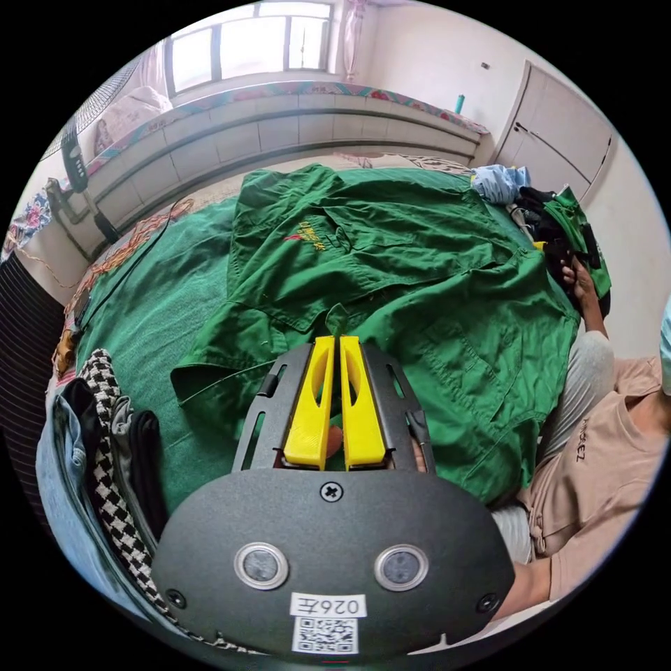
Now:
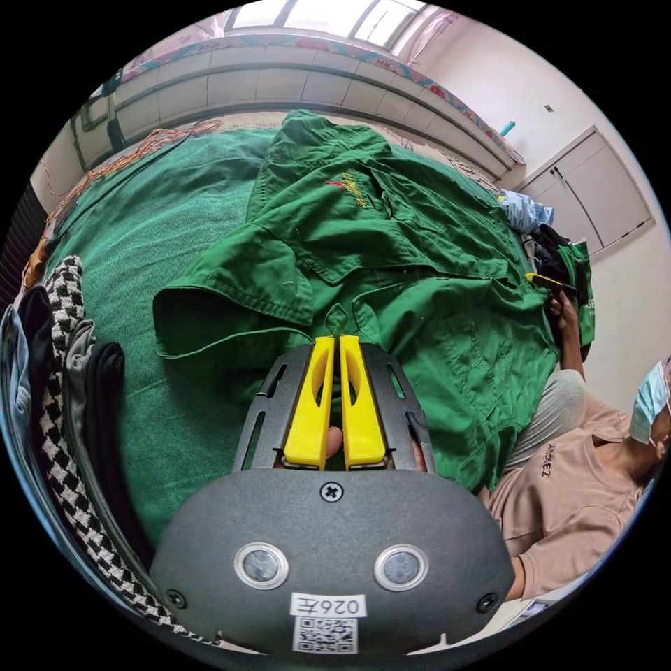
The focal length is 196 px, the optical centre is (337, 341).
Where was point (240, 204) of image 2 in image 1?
[221, 280]
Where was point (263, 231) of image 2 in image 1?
[237, 305]
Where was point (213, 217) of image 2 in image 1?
[203, 298]
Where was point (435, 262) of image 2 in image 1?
[405, 276]
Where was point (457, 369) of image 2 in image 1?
[445, 378]
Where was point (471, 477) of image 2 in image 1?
[487, 483]
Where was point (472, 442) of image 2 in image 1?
[475, 449]
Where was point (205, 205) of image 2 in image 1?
[195, 288]
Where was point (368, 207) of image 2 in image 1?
[327, 248]
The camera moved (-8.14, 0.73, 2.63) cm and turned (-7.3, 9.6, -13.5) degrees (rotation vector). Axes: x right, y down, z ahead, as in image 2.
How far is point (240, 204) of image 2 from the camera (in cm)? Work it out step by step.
Same point in image 1: (221, 280)
Lens distortion: too large to triangulate
Depth ≈ 24.6 cm
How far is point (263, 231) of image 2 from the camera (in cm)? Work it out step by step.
Same point in image 1: (237, 305)
Lens distortion: too large to triangulate
Depth ≈ 20.4 cm
